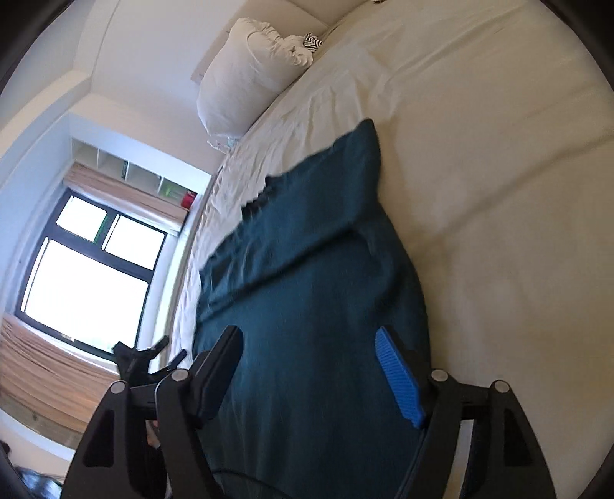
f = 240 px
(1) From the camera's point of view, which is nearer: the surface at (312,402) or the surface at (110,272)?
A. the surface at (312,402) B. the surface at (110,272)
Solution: A.
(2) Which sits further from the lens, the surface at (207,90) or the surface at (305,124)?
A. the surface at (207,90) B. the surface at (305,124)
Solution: A.
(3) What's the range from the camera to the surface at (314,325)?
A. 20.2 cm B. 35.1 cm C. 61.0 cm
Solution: A.
